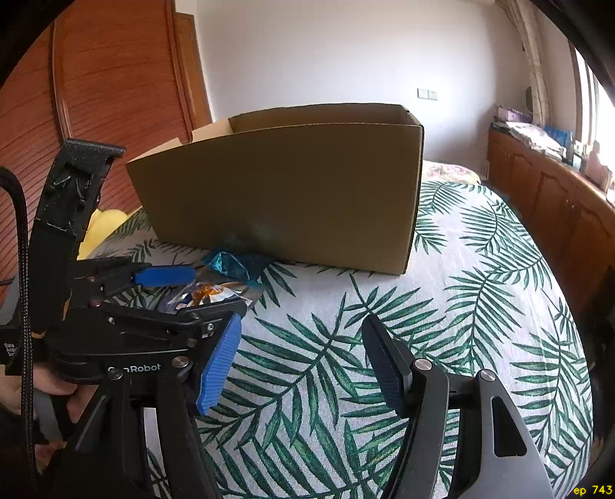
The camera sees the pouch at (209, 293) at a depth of 0.18 meters.
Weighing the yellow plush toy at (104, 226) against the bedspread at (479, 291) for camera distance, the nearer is the bedspread.
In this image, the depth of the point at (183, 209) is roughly 0.22 meters.
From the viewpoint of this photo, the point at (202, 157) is 0.17 meters away.
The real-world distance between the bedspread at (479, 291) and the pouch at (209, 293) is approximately 0.23 meters.
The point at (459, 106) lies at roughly 1.31 meters from the camera.
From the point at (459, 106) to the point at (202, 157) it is 2.10 meters.
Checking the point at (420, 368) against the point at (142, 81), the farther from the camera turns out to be the point at (142, 81).
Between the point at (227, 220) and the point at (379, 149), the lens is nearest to the point at (379, 149).
